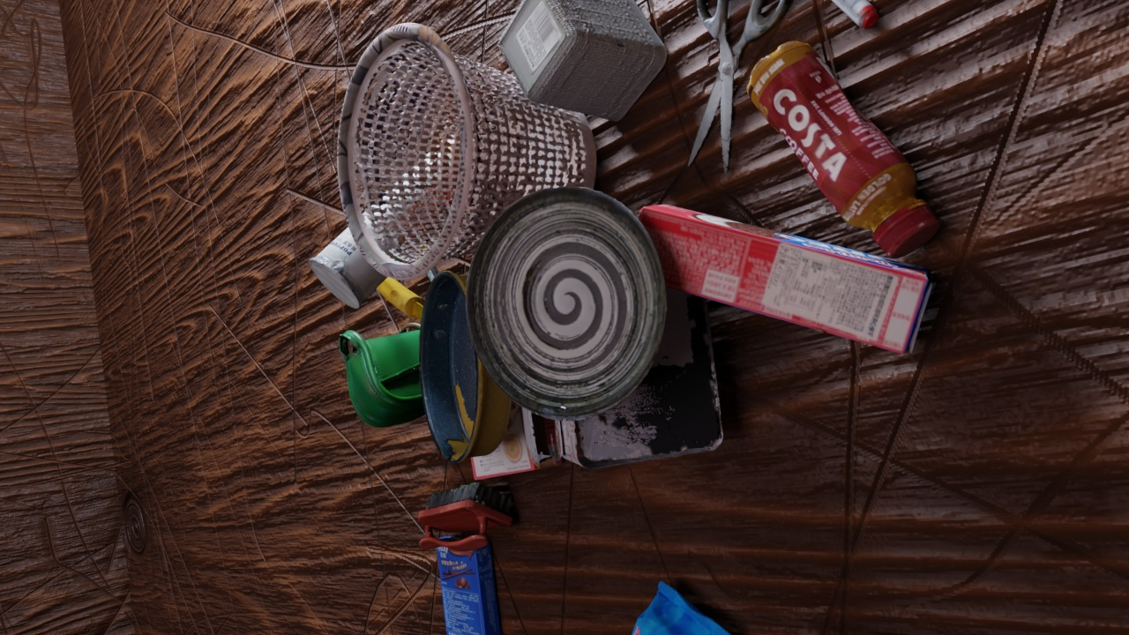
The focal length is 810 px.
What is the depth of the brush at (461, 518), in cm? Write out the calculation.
Edges: (418, 517), (517, 517)
Real span across the view ≈ 11.8 cm
Apparent span = 517 − 418 = 99 px
Distance from the camera = focal length × real span / apparent span = 810 × 11.8 / 99 = 96.5 cm
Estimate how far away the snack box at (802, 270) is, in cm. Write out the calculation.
Edges: (639, 218), (928, 298)
Real span across the view ≈ 21.9 cm
Apparent span = √((928 − 639)² + (298 − 218)²) = 300 px
Distance from the camera = focal length × real span / apparent span = 810 × 21.9 / 300 = 59.1 cm
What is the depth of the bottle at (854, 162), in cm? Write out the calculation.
Edges: (770, 52), (921, 247)
Real span across the view ≈ 17.7 cm
Apparent span = √((921 − 770)² + (247 − 52)²) = 247 px
Distance from the camera = focal length × real span / apparent span = 810 × 17.7 / 247 = 58.0 cm
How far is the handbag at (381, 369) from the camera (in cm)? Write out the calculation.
Edges: (382, 336), (381, 427)
Real span across the view ≈ 11.1 cm
Apparent span = √((382 − 381)² + (427 − 336)²) = 91 px
Distance from the camera = focal length × real span / apparent span = 810 × 11.1 / 91 = 98.8 cm
